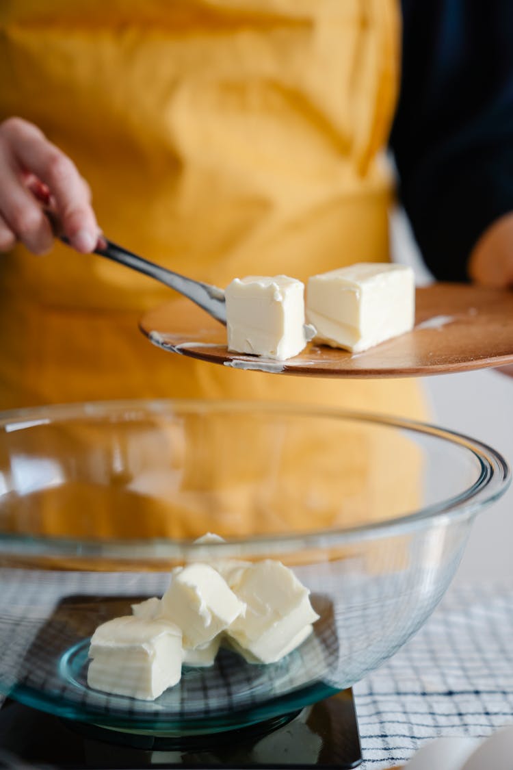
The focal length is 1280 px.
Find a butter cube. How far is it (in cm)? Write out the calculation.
Location: (362, 304)
Endpoints: (306, 315), (414, 293)
Size in pixels = sqrt((414 - 306)^2 + (315 - 293)^2) = 110 px
Real size: about 5.0 cm
Depth = focal length * real size / size in pixels = 1280 * 5.0 / 110 = 58.2 cm
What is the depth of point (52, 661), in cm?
50.4
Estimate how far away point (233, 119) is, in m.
0.749
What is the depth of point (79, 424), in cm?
62.5
